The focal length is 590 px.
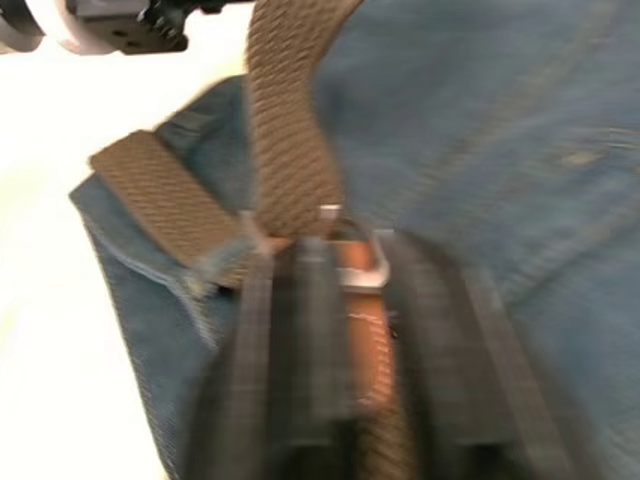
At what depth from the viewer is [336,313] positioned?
0.067 metres

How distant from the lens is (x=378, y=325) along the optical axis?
0.239 feet

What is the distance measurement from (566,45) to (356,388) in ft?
0.743

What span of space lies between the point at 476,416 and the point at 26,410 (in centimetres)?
26.3

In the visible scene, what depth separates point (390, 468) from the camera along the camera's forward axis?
6.6 centimetres

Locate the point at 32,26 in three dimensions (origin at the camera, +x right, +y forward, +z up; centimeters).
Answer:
(-11.5, 22.7, 8.5)

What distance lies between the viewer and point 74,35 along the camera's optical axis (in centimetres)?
21.7

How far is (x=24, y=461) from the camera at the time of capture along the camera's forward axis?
25.5cm

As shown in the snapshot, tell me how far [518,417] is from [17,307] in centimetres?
30.5

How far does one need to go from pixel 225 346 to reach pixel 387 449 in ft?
0.072

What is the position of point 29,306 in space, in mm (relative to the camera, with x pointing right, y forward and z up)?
(-150, 304, -34)

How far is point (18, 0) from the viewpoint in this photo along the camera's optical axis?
0.215m

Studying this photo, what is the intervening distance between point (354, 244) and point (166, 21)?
173mm

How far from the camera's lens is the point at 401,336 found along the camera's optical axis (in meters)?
0.070

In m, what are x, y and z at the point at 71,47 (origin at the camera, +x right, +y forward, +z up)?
(-0.097, 0.224, 0.075)

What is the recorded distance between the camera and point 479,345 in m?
0.065

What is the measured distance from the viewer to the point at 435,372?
62mm
